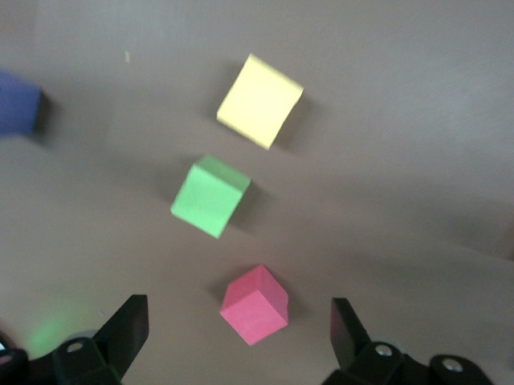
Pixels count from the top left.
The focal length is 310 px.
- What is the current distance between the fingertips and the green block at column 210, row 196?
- 0.178 metres
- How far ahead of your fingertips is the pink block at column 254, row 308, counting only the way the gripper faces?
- 0.193 metres
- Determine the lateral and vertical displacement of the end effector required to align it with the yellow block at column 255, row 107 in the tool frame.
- Right: 0.006 metres; up: 0.134 metres
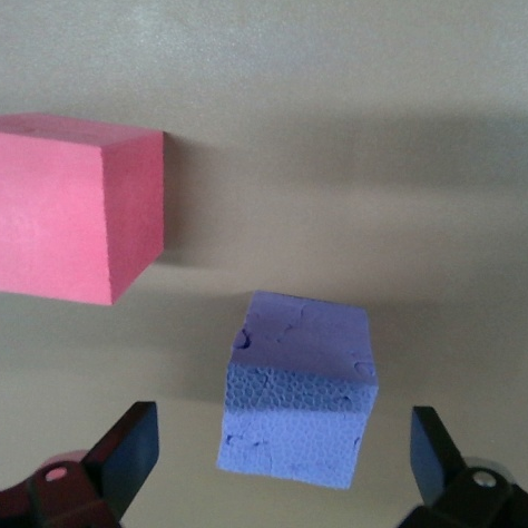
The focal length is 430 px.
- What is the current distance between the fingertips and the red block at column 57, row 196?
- 0.116 metres
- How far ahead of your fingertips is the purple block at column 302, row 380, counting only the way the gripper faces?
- 0.007 metres
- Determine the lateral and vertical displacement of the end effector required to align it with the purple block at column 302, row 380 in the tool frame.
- Right: 0.006 metres; up: 0.016 metres
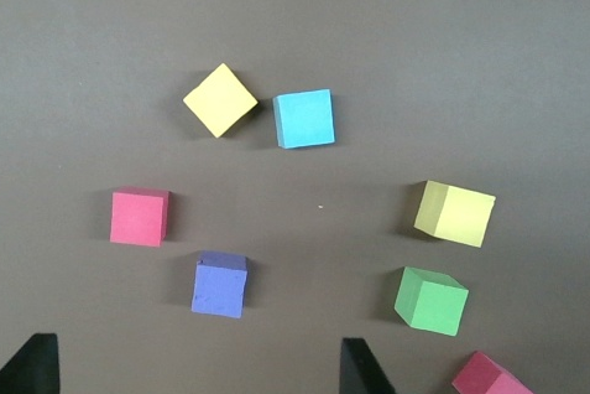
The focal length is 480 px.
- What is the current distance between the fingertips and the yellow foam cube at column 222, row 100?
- 0.412 metres
